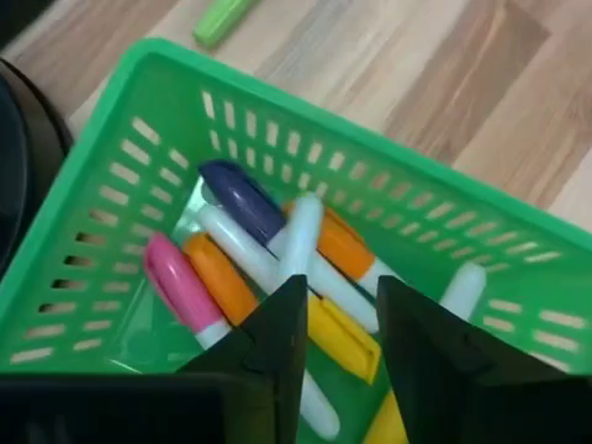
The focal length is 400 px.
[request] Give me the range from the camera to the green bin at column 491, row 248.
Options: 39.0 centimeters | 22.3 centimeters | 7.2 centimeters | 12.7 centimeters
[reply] 12.7 centimeters
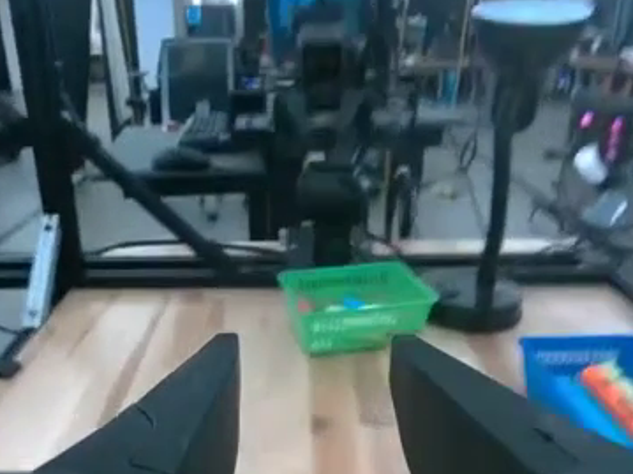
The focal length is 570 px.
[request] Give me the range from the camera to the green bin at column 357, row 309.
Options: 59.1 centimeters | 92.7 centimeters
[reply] 59.1 centimeters
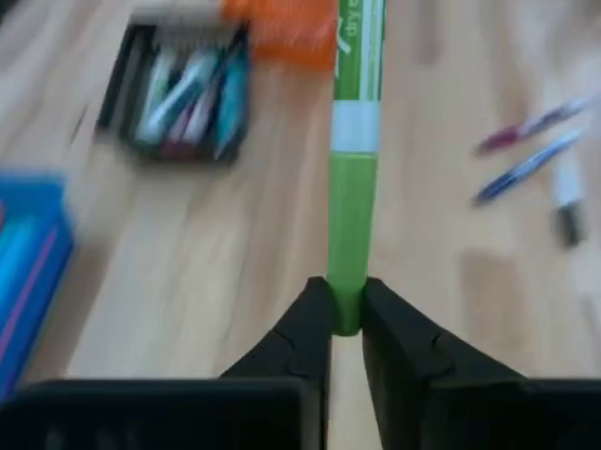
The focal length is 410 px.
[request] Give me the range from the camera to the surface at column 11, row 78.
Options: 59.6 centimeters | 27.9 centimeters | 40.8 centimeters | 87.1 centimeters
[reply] 40.8 centimeters
